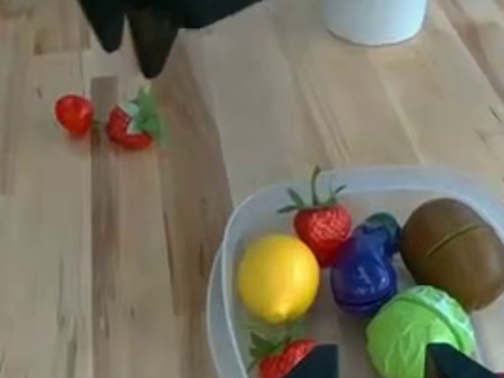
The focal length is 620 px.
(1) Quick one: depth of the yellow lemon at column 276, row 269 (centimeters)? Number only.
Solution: 31.2
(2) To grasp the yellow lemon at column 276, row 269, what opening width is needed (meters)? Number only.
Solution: 0.041
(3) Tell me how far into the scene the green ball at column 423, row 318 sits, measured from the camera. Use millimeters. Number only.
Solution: 296
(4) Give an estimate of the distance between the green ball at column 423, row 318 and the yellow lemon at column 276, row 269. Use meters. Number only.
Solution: 0.078
